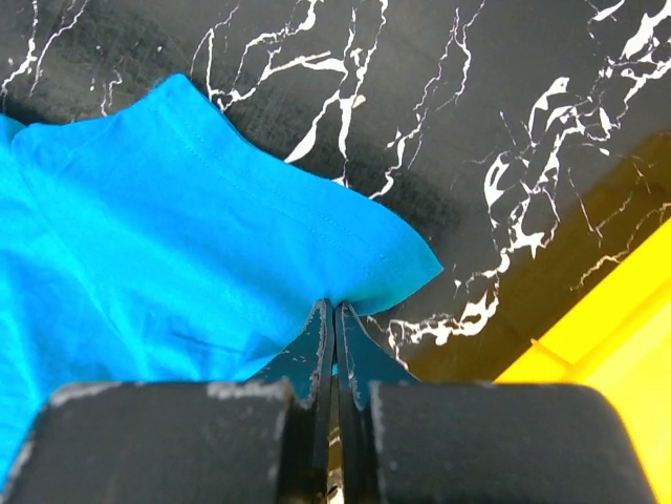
Q1. What's the camera's distance to pixel [381, 231]? Report lengths in cm.
A1. 19.0 cm.

Q2. Measure pixel [151, 51] to pixel [381, 231], straight line. Report lengths in cm.
A2. 14.1 cm.

Q3. How far from pixel [0, 156] is pixel [86, 323]? Report lengths in cm.
A3. 8.8 cm.

Q4. What's the camera's distance to pixel [0, 156]? Report lengths in cm.
A4. 19.1 cm.

Q5. Distance from pixel [528, 203] to pixel [613, 363]? Report lengths in cm.
A5. 9.2 cm.

